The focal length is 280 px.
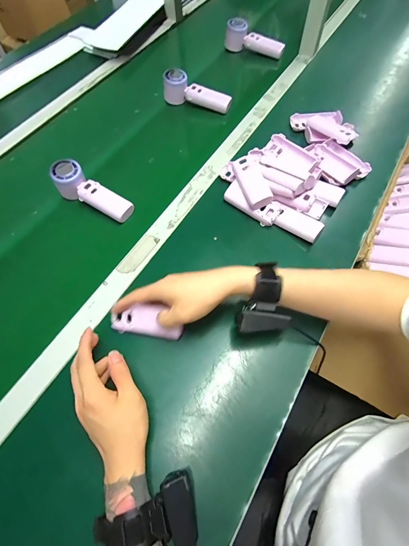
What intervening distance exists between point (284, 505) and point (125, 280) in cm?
41.5

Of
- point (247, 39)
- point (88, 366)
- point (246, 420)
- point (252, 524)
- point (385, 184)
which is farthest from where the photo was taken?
point (247, 39)

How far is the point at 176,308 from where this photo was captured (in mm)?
354

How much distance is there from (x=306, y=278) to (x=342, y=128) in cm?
41.5

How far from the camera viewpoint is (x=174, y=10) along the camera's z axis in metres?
0.844

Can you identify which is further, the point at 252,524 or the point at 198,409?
the point at 252,524

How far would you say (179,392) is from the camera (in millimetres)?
399

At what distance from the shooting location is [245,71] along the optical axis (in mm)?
805

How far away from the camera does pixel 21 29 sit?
1.039 m

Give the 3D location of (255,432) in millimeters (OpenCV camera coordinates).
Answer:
(66, 209, 371)

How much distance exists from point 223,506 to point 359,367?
0.310 metres

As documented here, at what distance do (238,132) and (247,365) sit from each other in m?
0.497

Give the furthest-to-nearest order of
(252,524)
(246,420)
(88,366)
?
1. (252,524)
2. (246,420)
3. (88,366)

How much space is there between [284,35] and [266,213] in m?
1.561

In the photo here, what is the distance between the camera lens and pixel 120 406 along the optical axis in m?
0.324

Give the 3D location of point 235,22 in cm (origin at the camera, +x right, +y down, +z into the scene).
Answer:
(8.1, -66.0, 75.0)

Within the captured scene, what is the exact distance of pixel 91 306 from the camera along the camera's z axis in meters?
0.454

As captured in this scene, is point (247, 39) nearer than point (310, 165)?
No

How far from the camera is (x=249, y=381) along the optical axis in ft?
1.307

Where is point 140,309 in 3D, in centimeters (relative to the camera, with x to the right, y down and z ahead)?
(-9.3, 5.2, 41.1)

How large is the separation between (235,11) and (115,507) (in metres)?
1.590

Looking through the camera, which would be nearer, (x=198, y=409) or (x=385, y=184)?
(x=198, y=409)

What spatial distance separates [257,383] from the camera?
1.306 feet
